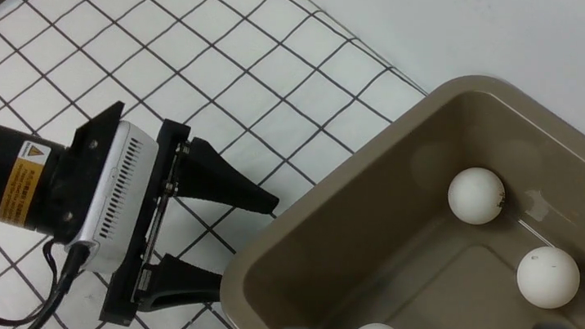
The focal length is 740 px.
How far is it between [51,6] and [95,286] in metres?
0.316

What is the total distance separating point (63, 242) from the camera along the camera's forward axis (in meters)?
0.412

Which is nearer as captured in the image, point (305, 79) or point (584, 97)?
point (584, 97)

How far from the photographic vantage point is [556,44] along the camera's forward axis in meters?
0.399

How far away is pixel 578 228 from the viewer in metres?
0.468

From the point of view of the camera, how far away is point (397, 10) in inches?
21.46

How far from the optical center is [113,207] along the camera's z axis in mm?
411

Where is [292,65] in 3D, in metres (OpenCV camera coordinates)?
(0.001, -0.085, 0.649)

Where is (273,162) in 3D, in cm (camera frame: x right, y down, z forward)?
(-1.5, -0.2, 59.7)

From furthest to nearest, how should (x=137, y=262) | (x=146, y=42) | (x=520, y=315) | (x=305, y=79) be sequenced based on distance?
(x=146, y=42), (x=305, y=79), (x=520, y=315), (x=137, y=262)

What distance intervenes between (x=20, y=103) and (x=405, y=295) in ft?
1.272

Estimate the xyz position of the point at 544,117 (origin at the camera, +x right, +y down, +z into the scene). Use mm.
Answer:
(158, -30, 451)

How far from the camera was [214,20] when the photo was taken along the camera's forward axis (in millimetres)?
698

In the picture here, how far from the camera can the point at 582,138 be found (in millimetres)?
437

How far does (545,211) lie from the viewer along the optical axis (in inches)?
19.25

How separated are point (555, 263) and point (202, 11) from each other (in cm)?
40.9

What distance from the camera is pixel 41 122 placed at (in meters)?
0.672

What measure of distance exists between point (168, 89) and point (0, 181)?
26.3cm

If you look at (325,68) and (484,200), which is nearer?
(484,200)

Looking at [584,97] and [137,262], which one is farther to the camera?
[137,262]

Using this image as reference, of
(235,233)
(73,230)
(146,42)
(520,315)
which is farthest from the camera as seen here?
(146,42)

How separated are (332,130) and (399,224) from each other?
12.0cm

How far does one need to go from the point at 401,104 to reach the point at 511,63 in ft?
0.504
